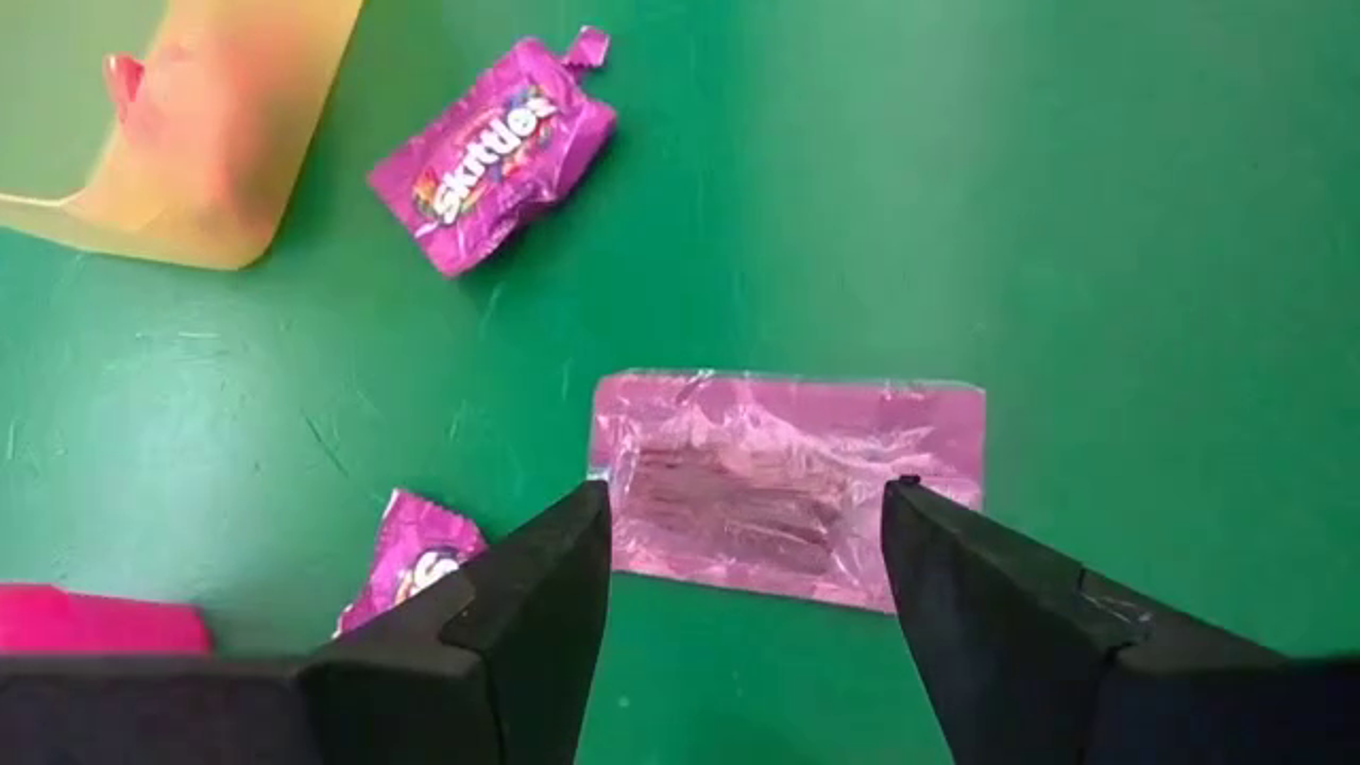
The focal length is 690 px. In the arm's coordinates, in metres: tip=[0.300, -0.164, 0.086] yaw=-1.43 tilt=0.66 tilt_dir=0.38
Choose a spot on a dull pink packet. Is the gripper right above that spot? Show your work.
Dull pink packet: pixel (791, 487)
Going straight down, the gripper lands at: (780, 546)
Offset right in the image ≈ 0.003 m
Offset up in the image ≈ 0.017 m
Image right, in the arm's axes = (cos(yaw), sin(yaw)) = (cos(-1.43), sin(-1.43)) = (0.140, -0.990)
Image up, in the arm's axes = (-sin(yaw), cos(yaw)) = (0.990, 0.140)
Move = offset right * image right + offset up * image up = 0.003 * (0.140, -0.990) + 0.017 * (0.990, 0.140) = (0.017, -0.001) m
Goal = tip + move = (0.300, -0.164) + (0.017, -0.001) = (0.317, -0.165) m
Distance to move = sqrt(0.017^2 + (-0.001)^2) = 0.017 m
Lined up (within 0.02 m)? 0.017 < 0.02, so yes
